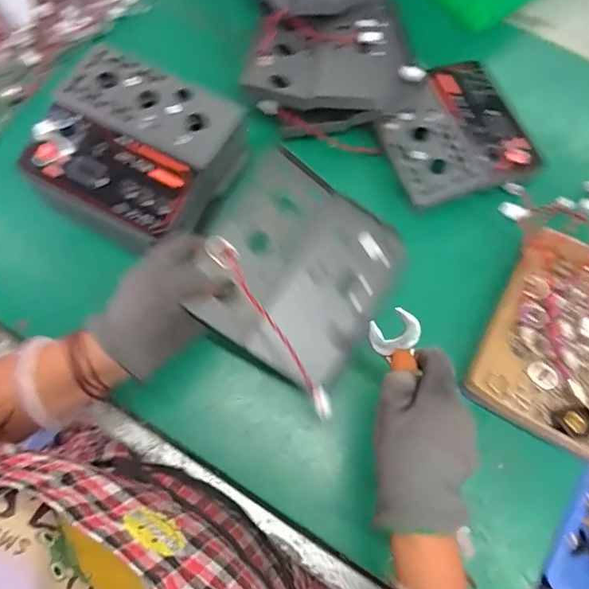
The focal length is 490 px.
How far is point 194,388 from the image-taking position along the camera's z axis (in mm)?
444

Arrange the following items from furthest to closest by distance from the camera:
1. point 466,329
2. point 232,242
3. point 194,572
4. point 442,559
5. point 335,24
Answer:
point 335,24 → point 466,329 → point 232,242 → point 442,559 → point 194,572

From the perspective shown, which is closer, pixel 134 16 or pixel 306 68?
pixel 306 68

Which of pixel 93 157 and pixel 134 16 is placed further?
pixel 134 16

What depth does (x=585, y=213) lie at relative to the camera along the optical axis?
0.478m

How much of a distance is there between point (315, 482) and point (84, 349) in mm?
224

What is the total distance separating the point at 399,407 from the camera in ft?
1.098

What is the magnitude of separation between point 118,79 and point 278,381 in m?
0.315

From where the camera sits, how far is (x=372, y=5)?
0.542 m

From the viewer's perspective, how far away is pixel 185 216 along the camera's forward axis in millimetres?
419

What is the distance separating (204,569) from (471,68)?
0.540 meters

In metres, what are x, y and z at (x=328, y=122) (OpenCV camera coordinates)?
(0.035, -0.178, 0.513)

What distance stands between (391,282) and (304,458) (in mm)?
174

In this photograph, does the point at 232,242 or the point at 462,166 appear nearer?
the point at 232,242

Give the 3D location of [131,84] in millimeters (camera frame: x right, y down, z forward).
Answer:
(-149, -192, 449)

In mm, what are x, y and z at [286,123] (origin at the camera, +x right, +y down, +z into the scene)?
(-9, -180, 520)

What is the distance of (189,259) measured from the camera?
0.372 metres

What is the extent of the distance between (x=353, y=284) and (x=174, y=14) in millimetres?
406

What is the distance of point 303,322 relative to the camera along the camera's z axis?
0.425m

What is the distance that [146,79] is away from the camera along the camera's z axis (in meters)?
0.450

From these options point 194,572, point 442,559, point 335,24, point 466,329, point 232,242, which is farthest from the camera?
point 335,24

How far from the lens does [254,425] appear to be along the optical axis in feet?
1.440

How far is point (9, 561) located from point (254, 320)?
0.786 ft
